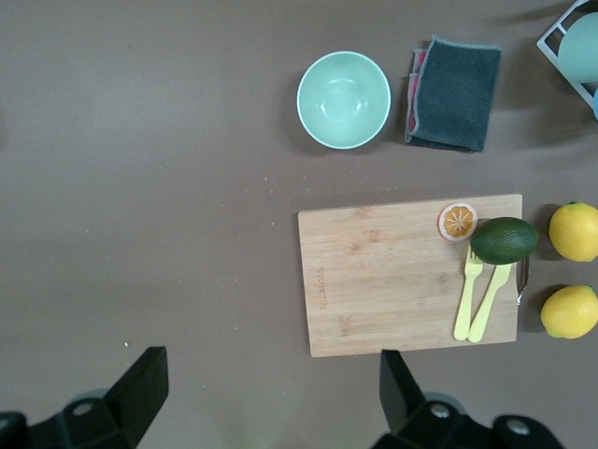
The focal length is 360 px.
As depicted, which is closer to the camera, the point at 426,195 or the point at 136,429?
the point at 136,429

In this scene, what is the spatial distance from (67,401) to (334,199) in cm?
57.5

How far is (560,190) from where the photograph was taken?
0.531 meters

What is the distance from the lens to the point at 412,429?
9.6 centimetres

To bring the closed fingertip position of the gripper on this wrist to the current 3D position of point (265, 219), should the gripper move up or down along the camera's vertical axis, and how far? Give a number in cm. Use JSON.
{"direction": "up", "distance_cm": 7.0}

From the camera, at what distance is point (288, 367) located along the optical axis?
0.600 m

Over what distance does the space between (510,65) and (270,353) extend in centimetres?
56.0

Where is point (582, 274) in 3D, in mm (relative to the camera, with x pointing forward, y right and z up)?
(556, 437, -75)

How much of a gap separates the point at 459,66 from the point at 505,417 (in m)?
0.496

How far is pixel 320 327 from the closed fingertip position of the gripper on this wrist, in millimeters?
421

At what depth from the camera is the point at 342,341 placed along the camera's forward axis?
1.886 feet

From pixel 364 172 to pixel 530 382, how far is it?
44.9 cm

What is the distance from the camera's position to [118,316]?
587mm

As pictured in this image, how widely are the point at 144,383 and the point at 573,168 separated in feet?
2.029

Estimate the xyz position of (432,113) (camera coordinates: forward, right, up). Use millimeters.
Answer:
(488, 177, 152)

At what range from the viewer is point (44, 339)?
0.599 meters

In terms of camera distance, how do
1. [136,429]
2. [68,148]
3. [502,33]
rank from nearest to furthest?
[136,429], [502,33], [68,148]

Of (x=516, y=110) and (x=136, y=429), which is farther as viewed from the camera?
(x=516, y=110)

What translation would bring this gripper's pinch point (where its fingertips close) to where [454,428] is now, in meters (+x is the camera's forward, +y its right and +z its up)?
(-0.067, 0.052, 0.005)

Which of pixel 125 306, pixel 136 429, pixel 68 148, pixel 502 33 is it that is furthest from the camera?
pixel 125 306

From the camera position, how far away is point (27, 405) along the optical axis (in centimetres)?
62.5

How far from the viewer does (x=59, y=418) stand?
10.3 centimetres

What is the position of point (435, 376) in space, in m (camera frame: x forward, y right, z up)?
(0.596, 0.223, -0.250)

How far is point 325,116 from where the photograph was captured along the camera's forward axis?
50.6 cm

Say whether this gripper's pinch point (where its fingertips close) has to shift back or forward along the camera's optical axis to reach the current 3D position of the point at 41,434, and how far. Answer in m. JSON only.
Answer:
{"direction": "back", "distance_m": 0.062}

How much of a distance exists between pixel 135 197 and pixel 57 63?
214mm

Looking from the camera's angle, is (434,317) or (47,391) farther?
(47,391)
